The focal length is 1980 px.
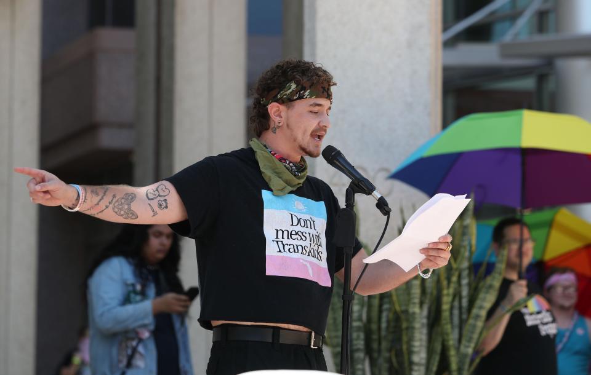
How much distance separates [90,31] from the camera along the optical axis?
2709cm

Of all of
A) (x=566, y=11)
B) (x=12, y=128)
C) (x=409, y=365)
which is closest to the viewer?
(x=409, y=365)

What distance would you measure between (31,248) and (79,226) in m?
14.5

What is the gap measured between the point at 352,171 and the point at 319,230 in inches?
12.0

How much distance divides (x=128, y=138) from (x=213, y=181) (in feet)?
63.4

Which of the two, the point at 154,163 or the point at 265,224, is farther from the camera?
the point at 154,163

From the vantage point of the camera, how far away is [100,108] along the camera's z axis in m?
25.5

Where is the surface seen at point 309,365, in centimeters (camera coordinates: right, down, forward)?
(5, 59, 651)

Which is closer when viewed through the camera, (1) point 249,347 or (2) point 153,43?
(1) point 249,347

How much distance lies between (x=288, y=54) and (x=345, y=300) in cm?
602

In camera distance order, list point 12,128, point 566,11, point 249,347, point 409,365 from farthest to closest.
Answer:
point 566,11 → point 12,128 → point 409,365 → point 249,347

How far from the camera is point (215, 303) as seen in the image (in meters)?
6.37

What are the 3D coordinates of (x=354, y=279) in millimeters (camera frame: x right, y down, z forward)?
(221, 343, 7359)

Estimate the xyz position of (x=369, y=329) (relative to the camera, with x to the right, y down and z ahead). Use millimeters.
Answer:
(397, 759, 10573)

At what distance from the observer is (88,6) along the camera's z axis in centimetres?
2895

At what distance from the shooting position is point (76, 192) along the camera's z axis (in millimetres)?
5678

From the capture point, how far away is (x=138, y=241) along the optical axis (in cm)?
1083

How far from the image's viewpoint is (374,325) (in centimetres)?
1050

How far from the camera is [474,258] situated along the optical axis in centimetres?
1269

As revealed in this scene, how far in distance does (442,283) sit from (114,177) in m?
18.0

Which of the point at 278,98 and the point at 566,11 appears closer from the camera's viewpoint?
the point at 278,98

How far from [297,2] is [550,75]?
12.3 meters

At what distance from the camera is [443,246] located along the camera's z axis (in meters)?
6.64
